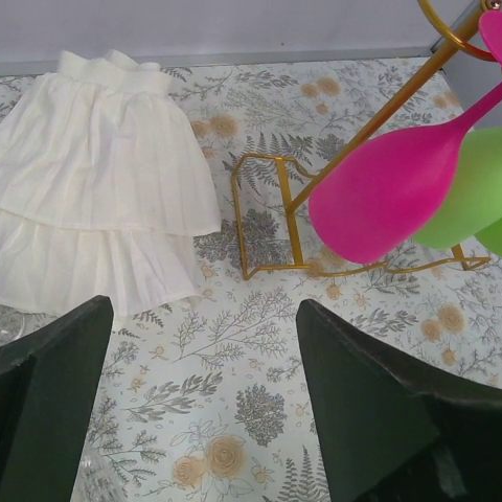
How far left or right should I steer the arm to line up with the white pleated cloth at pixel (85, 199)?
left 5.1 in
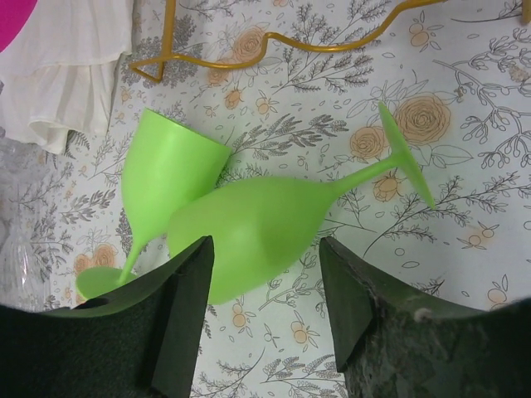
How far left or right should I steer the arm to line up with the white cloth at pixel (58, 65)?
left 10.3 in
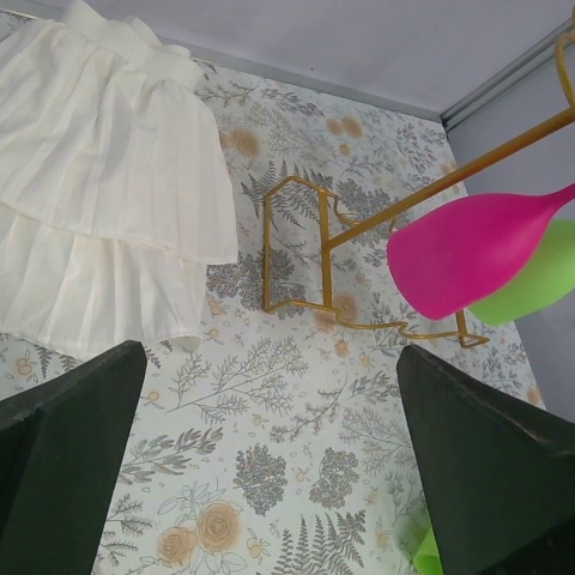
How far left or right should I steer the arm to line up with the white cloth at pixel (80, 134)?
left 6.6 in
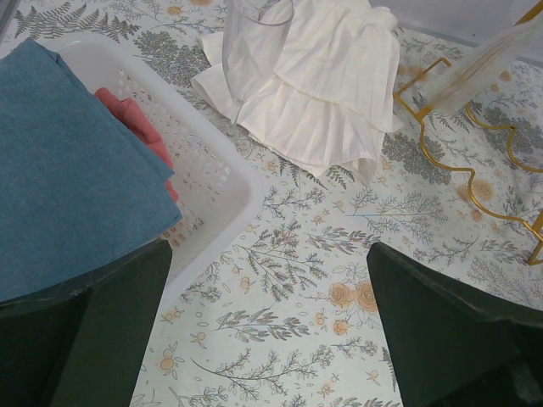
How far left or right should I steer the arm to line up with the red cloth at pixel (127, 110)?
left 5.9 in
